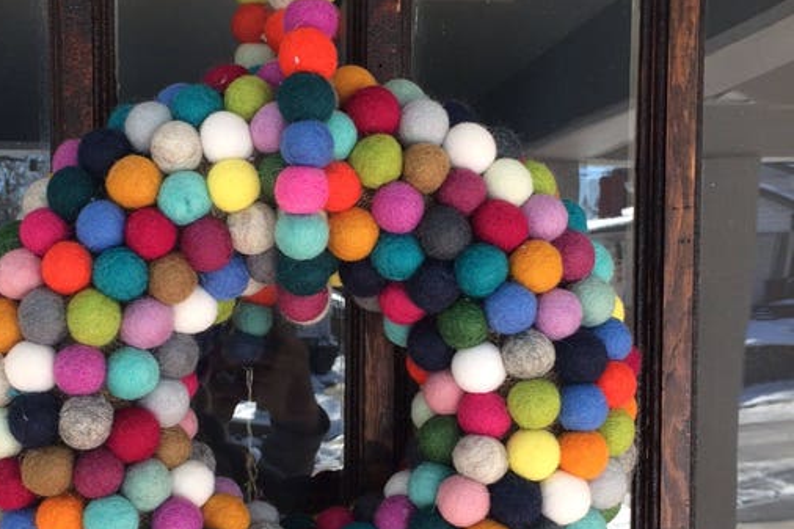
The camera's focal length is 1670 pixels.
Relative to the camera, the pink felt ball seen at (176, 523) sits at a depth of 72.7 centimetres.
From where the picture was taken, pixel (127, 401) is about 73.6 centimetres away.
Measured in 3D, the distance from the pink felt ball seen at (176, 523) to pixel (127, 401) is 5.8 centimetres.
